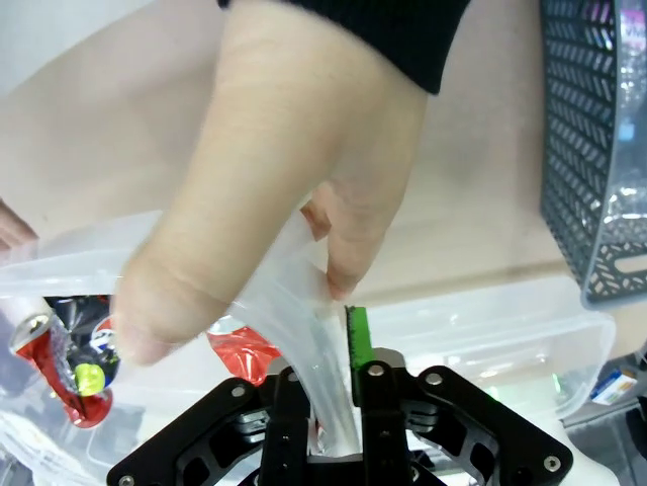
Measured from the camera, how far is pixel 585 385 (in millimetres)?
370

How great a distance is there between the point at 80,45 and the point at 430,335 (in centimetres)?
52.4

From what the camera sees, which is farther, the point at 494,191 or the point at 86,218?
the point at 86,218

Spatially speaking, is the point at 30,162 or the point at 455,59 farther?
the point at 30,162

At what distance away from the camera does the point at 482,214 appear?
34.9 cm

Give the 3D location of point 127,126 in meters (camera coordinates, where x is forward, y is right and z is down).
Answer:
(0.318, -0.196, -0.124)

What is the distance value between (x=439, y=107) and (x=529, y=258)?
20.5cm

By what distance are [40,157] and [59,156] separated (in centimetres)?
3.4

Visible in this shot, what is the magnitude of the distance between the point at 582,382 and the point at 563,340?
0.085m

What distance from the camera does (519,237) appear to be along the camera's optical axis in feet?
1.183

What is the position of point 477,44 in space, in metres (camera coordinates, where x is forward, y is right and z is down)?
(0.256, 0.129, -0.173)

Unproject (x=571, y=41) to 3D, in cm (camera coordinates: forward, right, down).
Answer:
(19.5, 18.3, -15.5)

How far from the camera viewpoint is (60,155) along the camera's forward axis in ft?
1.110

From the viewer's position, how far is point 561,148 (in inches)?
10.34

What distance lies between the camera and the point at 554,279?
1.276 ft

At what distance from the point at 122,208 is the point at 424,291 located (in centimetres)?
35.8

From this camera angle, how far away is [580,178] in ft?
0.774

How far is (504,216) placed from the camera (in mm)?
348

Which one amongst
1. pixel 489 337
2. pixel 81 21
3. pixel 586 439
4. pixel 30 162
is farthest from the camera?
pixel 586 439

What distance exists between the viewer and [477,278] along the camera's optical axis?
1.300 feet

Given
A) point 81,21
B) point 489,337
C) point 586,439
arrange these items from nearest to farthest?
point 81,21
point 489,337
point 586,439

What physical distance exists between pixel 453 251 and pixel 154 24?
371 millimetres

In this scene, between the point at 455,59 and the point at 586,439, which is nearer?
the point at 455,59
